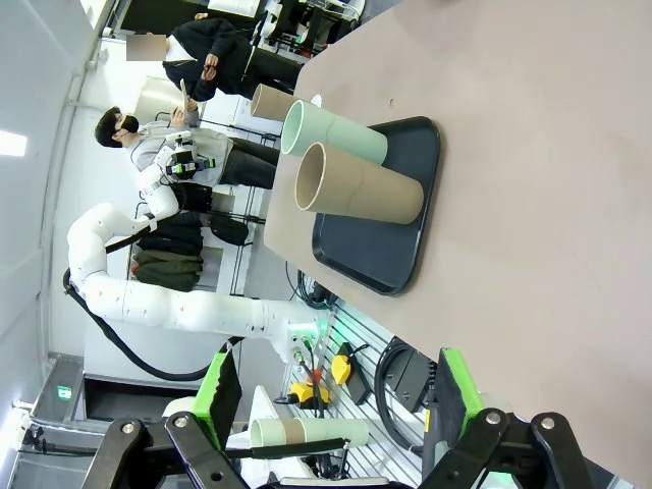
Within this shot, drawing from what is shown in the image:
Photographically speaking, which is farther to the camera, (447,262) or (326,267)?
(326,267)

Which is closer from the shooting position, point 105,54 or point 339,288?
point 339,288

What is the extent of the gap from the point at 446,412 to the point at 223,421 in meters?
0.075

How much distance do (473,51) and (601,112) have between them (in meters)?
0.225

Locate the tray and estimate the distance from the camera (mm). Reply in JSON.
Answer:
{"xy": [377, 255], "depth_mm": 575}

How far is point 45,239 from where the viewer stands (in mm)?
3223

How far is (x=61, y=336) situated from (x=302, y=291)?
425.5 centimetres

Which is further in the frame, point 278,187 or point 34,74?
point 34,74

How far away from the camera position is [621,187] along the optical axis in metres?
0.245

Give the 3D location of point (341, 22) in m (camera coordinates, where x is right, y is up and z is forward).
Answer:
(0.123, 2.029, 2.756)

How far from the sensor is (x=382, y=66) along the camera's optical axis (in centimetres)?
63.5

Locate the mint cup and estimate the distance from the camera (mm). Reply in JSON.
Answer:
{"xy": [341, 132], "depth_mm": 537}

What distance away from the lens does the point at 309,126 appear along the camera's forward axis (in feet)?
1.673

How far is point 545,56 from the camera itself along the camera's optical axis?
12.53 inches

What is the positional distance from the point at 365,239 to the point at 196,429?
0.541 meters

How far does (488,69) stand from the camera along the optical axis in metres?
0.399

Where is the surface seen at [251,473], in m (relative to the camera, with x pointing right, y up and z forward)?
(-0.285, -0.803, 1.200)

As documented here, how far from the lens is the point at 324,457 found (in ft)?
2.713

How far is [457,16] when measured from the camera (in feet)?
1.482
